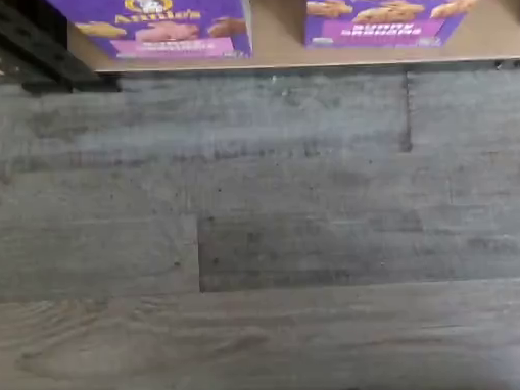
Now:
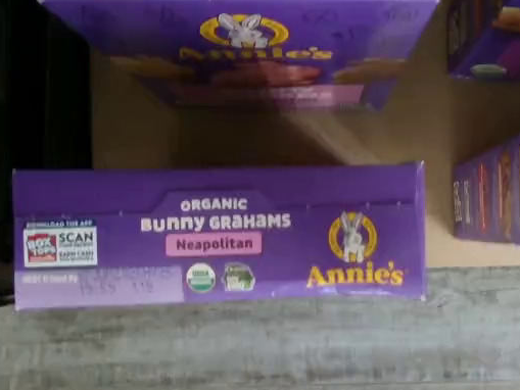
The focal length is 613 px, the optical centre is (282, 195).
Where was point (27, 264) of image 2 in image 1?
out of view
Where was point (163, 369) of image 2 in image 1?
[116, 155]
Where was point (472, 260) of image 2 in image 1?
[314, 60]
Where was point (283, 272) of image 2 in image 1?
out of view
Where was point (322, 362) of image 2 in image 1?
[225, 148]
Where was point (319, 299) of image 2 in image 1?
[223, 107]
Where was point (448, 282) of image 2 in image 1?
[310, 95]
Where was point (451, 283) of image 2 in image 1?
[311, 95]
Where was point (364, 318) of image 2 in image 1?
[253, 118]
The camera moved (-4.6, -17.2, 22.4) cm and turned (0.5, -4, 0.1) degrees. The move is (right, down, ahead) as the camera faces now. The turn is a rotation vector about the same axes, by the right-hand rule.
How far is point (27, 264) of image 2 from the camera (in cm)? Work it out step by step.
In image 1: out of view, so can't triangulate
Estimated depth ≈ 20.4 cm
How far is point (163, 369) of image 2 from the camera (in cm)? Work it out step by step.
In image 1: (116, 155)
Lens distortion: small
Without the rotation = (116, 155) rotated by (-0.5, 4, -0.1) degrees = (161, 161)
Shift in y = 161 − 369 = -208 px
Pixels from centre = 161 − 195 = -34 px
Depth = (focal length × move down − pixels from centre × move ahead) ÷ shift = (613 × (-17.2) − (-34) × 22.4) ÷ (-208) = (-10543.6 − (-761.6)) ÷ (-208) = -9782 ÷ (-208) = 47.0 cm
